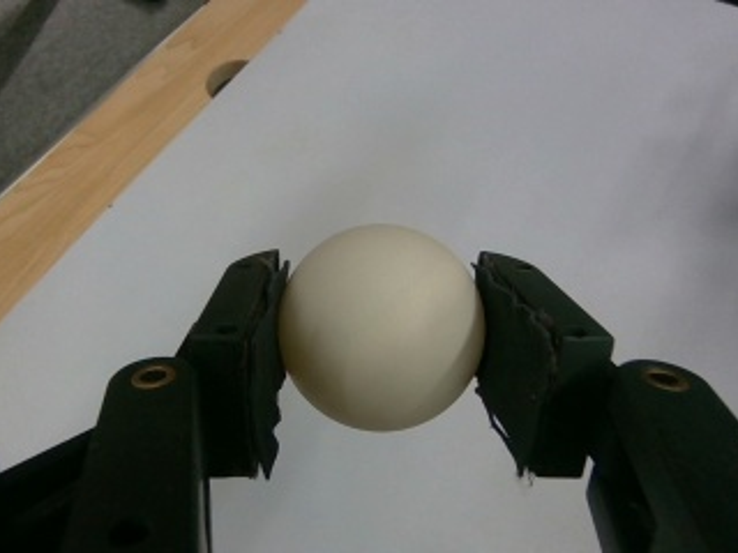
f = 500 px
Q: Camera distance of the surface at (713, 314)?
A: I'd say 0.312 m.
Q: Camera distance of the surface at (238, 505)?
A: I'd say 0.265 m.
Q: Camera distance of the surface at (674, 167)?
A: I'd say 0.356 m.
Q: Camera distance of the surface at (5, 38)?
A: I'd say 1.304 m.
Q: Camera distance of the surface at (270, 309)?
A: I'd say 0.090 m.
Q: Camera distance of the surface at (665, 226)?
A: I'd say 0.337 m.
